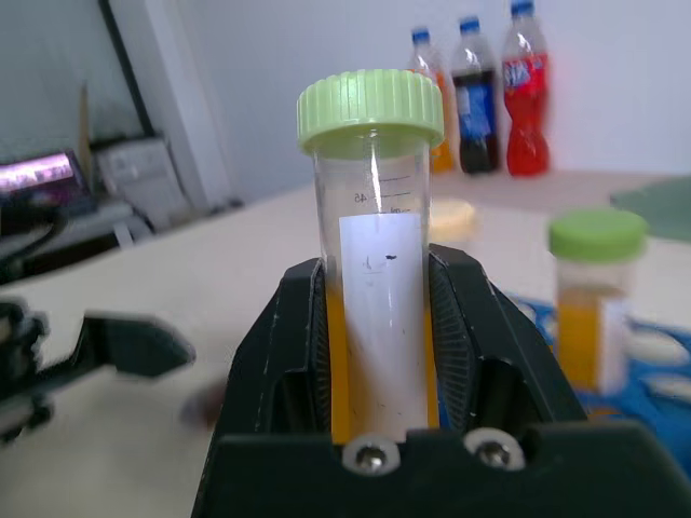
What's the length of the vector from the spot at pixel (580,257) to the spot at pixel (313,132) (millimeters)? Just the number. 135
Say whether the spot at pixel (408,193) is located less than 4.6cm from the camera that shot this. no
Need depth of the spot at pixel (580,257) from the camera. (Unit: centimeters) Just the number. 17.1
